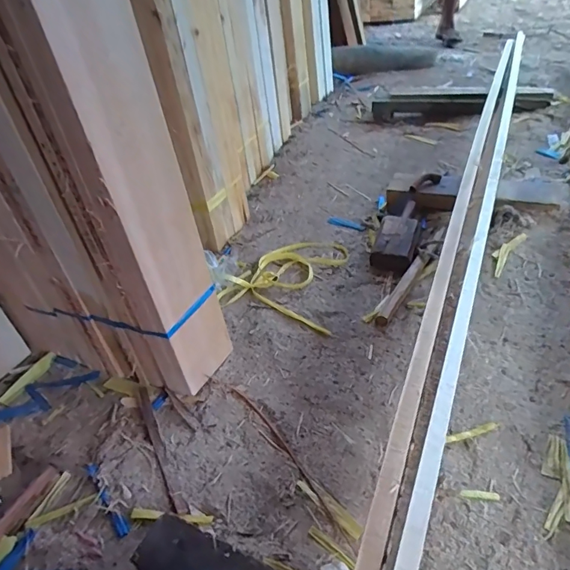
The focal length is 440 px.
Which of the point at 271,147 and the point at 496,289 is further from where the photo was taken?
the point at 271,147

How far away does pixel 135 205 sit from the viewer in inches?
29.93

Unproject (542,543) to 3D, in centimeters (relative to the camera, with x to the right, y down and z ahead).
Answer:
(42.9, 43.1, 73.8)

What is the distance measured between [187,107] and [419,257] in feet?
2.63

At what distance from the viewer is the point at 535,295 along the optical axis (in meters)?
1.19

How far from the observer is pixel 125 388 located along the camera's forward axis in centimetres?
113.4

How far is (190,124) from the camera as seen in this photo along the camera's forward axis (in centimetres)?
127.1

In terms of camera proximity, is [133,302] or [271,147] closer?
[133,302]

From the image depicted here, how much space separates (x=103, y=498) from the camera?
88.7 cm

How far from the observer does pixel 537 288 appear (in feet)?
3.96

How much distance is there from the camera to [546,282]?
1217mm

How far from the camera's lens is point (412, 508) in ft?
2.04

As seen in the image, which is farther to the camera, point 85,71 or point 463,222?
point 463,222

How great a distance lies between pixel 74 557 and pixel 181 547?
0.24 m

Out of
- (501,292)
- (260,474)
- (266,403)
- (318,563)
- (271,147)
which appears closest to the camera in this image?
(318,563)

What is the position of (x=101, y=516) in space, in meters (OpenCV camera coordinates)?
(-0.356, 0.451, 0.861)

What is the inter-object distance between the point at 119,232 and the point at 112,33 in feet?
1.03

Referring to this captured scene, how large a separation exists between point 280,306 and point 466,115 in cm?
137.5

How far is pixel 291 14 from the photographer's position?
79.29 inches

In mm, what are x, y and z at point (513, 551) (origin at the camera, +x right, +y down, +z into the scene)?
(380, 442, 734)

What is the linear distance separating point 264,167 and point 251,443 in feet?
4.50

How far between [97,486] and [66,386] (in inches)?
15.19

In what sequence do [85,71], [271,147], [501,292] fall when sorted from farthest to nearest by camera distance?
1. [271,147]
2. [501,292]
3. [85,71]
